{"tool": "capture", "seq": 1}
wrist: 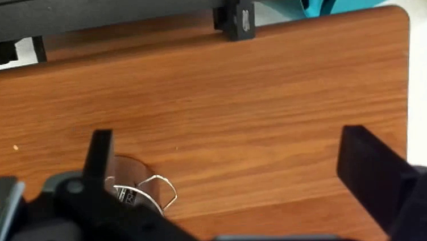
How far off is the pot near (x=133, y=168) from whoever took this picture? 16.8 in
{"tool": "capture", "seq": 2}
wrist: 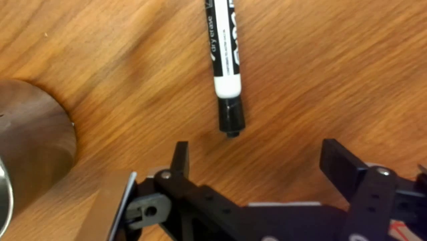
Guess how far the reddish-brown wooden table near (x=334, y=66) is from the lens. 6.5 in
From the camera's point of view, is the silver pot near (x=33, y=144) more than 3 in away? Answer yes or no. Yes
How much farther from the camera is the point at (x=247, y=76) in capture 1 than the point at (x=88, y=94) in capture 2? 9.6 in
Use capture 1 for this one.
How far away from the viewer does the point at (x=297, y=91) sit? 17.3 in
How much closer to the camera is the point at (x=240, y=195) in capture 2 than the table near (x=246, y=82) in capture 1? 9.2 in
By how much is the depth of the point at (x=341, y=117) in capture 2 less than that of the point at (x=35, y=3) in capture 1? 8.3 in
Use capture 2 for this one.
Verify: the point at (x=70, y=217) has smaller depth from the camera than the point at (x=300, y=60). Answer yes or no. No
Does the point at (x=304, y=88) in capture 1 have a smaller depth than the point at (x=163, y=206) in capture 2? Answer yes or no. No
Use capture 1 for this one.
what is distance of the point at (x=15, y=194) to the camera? 4.1 in
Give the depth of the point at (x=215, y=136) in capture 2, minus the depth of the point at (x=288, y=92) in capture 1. -10.1 in
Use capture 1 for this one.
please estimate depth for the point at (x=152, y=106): 16.6 in
